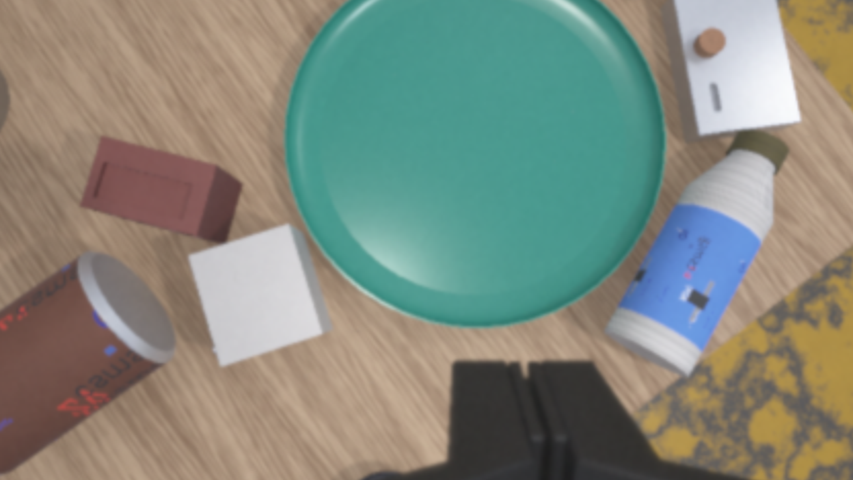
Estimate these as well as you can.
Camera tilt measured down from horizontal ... 84°
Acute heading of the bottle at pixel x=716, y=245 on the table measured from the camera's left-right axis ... 59°
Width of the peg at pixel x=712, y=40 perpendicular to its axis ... 1.6 cm
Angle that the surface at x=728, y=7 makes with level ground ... 0°
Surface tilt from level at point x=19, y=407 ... 30°
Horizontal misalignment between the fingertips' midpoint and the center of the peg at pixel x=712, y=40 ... 23.5 cm
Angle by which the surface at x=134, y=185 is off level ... 0°
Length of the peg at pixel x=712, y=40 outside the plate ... 0.8 cm
